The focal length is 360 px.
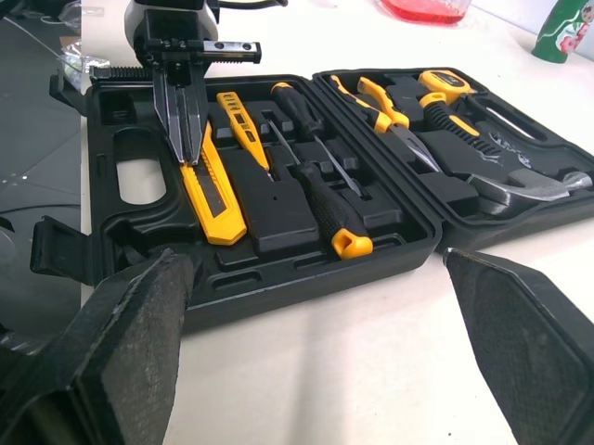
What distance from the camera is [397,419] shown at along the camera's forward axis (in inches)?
6.47

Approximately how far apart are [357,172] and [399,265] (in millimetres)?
88

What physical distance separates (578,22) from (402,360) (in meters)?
0.677

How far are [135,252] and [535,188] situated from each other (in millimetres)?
275

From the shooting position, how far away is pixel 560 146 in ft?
1.070

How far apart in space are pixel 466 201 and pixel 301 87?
7.17 inches

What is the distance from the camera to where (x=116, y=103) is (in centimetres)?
28.8

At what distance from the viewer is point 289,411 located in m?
0.163

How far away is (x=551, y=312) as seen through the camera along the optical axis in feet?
0.206

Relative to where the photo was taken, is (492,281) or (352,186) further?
(352,186)

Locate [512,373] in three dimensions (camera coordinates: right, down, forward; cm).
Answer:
(4.3, 2.9, 7.1)

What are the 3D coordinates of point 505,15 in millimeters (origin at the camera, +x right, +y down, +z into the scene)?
(436, -445, 747)

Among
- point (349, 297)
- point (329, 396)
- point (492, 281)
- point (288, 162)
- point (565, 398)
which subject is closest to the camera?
point (565, 398)

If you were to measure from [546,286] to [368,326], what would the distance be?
13.4 cm

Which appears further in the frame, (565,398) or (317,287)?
(317,287)

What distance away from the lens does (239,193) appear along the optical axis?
230mm

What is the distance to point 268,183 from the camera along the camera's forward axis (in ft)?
0.786

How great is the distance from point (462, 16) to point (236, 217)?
694 millimetres

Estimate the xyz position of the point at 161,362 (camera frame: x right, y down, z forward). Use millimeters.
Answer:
(-27, 27, 73)

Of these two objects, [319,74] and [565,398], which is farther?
[319,74]

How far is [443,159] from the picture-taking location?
0.919 ft

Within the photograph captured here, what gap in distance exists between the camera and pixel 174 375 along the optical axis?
0.081 m

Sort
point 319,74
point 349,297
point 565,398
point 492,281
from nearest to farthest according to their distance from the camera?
point 565,398
point 492,281
point 349,297
point 319,74
